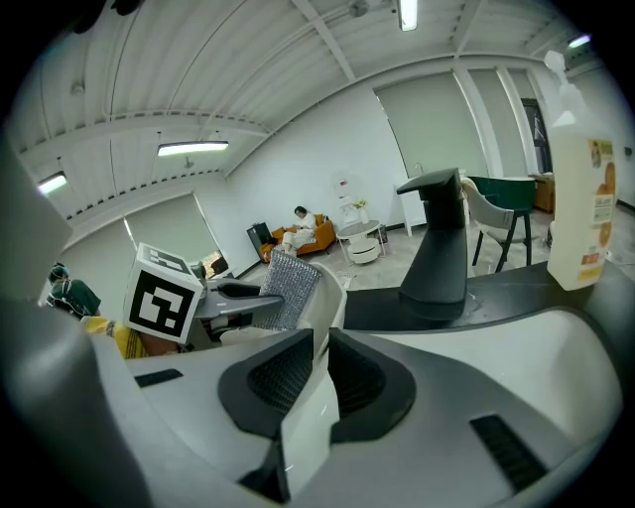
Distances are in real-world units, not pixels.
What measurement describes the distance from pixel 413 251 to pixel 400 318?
180.5cm

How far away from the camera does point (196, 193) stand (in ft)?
9.341

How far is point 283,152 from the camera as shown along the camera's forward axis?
266.9 cm

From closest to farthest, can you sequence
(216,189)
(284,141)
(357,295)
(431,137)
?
(357,295), (431,137), (284,141), (216,189)

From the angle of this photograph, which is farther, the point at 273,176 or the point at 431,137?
the point at 273,176

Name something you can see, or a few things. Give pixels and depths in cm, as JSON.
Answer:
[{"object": "scrubber", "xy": [289, 289], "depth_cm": 22.9}]

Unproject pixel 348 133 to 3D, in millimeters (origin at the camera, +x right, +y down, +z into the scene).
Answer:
(496, -2058, 2115)

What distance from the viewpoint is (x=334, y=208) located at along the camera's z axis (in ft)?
9.318

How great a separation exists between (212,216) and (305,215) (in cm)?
237.1

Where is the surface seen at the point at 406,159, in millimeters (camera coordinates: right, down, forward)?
(1422, -1565, 2014)

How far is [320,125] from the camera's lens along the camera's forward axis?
2.199 meters

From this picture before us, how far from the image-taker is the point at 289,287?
0.228m

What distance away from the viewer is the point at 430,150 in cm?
179.4

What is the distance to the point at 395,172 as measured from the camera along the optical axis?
2.139 metres

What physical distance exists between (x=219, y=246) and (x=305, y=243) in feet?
7.461

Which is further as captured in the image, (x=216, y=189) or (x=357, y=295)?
(x=216, y=189)

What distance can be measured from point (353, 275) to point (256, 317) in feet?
5.474

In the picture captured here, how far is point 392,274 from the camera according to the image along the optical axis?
1486mm
